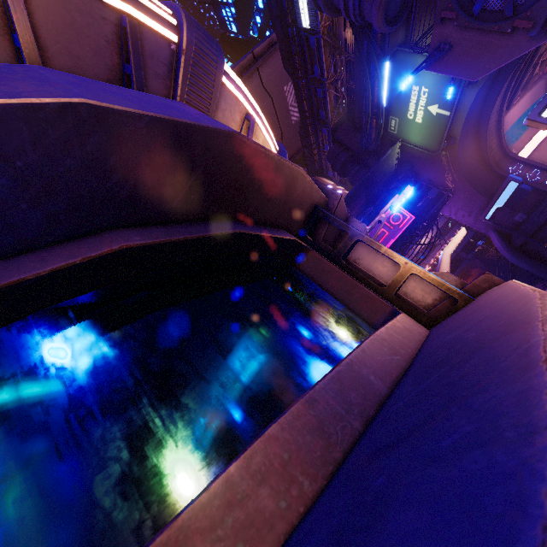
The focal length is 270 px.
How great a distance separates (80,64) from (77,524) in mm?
2897

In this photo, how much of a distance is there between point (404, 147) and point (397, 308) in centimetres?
2967

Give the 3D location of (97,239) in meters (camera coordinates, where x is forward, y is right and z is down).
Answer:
(1.30, -0.83, -0.16)

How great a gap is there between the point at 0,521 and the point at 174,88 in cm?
321

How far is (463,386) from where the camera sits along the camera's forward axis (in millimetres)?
695

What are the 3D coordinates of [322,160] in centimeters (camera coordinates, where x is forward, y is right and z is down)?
(6456, 1160, -2673)

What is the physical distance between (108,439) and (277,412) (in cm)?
58

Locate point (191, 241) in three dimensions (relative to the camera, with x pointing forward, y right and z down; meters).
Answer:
(1.56, -0.47, -0.18)

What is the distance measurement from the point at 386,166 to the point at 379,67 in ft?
25.6

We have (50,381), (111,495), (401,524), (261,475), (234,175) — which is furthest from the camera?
(234,175)

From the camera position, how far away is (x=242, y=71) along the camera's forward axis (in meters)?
7.32

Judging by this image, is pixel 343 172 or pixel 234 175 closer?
pixel 234 175

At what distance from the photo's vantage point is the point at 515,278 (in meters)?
31.0

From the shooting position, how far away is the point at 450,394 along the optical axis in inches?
27.8

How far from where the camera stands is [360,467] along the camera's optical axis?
27.0 inches

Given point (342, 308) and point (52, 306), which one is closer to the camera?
point (52, 306)

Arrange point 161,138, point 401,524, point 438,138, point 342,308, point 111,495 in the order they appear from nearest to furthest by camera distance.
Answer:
point 401,524, point 111,495, point 161,138, point 342,308, point 438,138

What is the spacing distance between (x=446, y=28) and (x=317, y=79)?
40522mm

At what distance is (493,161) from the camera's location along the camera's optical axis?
963 inches

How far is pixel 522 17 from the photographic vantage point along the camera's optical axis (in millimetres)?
10234

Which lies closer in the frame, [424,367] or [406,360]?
[424,367]

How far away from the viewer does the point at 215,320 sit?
1350mm

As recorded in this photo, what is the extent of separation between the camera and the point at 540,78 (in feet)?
87.2
